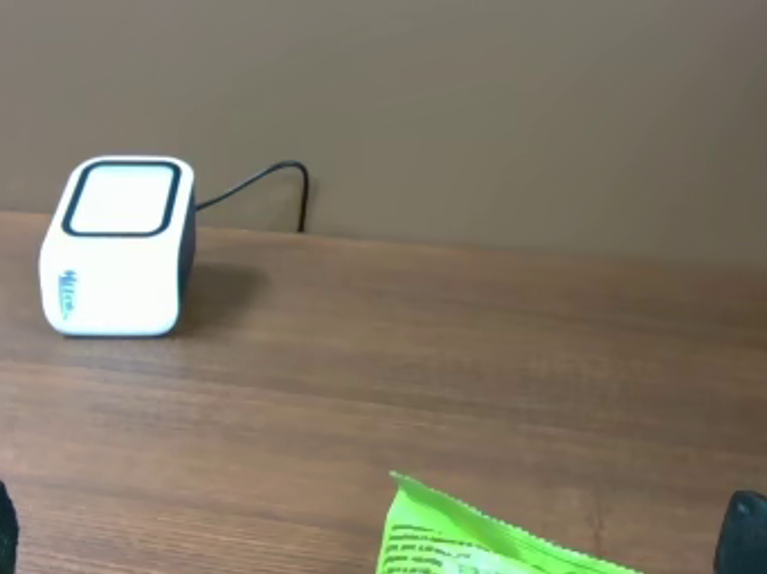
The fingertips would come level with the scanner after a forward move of 0.354m.
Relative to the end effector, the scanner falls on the left.
